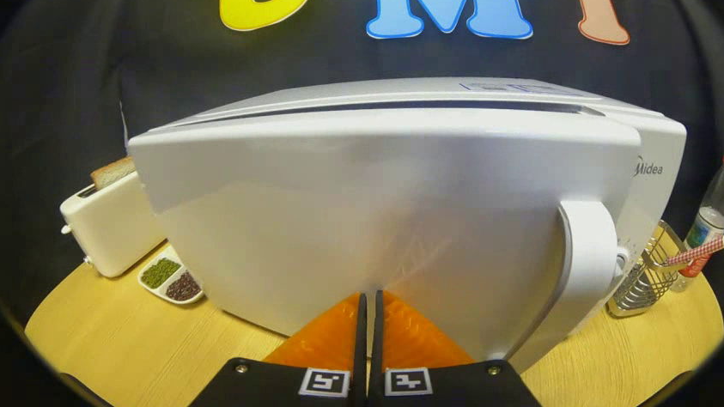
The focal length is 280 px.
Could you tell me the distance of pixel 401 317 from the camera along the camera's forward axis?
4.76 inches

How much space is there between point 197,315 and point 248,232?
23.3 centimetres

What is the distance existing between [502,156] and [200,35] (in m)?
0.759

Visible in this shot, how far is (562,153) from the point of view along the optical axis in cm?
8.2

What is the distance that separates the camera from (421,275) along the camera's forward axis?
0.134 metres

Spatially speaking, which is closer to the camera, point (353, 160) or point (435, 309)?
point (353, 160)

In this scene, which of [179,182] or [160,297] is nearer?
[179,182]

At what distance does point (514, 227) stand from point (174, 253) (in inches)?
19.17

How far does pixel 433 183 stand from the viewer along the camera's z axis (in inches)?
4.13

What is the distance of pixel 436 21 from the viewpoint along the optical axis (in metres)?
0.414

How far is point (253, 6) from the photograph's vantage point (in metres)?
0.450

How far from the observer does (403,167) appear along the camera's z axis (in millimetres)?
105

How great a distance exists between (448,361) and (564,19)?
0.657 m

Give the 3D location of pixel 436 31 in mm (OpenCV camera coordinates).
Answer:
(139, -375, 428)

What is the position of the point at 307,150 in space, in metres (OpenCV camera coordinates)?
(-0.023, -0.025, 0.115)

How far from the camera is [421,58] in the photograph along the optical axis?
1.520ft

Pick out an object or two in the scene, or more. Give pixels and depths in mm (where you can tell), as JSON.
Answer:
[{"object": "white toaster", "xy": [107, 225]}, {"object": "white microwave", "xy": [412, 208], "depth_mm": 114}, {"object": "bread slice", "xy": [113, 171]}, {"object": "curved white handle", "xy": [588, 250]}, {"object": "clear bottle", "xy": [713, 208]}, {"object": "wire basket", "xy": [644, 276]}]

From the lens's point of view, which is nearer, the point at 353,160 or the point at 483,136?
the point at 483,136
